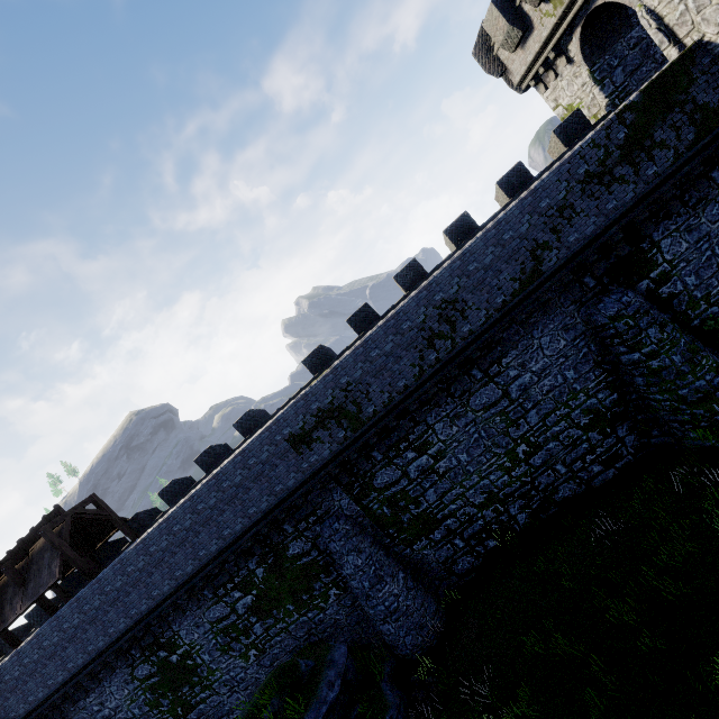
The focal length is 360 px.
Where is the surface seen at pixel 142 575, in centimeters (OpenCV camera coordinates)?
(-927, 923, 1534)

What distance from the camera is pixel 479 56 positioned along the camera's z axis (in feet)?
57.9

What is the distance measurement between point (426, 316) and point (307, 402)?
543 cm

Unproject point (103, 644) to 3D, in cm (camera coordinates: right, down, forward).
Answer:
(-1143, 1274, 1608)

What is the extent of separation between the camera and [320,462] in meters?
13.9

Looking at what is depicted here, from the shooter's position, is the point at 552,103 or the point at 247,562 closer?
the point at 247,562

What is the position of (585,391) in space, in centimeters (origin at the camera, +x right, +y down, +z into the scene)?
(837, 118, 1330)

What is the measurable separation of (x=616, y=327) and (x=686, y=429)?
13.3ft

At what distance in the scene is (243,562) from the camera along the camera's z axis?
15281mm

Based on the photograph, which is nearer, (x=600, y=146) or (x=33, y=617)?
(x=600, y=146)

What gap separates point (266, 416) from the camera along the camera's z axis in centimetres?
1912

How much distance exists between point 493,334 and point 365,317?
6343 mm

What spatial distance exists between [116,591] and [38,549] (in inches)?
218

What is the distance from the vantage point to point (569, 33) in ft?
46.0

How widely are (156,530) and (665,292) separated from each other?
2143 cm

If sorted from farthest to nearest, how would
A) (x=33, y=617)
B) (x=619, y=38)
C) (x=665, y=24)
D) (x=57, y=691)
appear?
1. (x=33, y=617)
2. (x=57, y=691)
3. (x=619, y=38)
4. (x=665, y=24)

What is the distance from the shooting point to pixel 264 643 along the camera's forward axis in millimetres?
16109

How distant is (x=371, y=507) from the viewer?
14.6 meters

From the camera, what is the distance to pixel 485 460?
1399cm

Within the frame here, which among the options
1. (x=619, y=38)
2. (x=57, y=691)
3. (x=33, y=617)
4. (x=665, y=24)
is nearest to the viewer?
(x=665, y=24)

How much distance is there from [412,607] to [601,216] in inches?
609

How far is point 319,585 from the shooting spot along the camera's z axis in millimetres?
15430

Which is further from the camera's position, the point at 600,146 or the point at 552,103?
the point at 552,103
